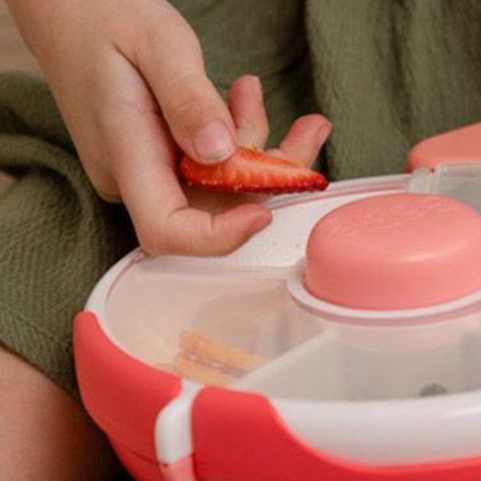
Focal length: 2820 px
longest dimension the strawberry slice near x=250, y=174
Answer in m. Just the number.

0.043

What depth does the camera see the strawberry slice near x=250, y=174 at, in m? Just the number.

0.812

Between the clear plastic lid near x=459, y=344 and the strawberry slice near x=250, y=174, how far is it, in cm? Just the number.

9.2

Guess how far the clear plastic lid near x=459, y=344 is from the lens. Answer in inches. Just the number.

29.7

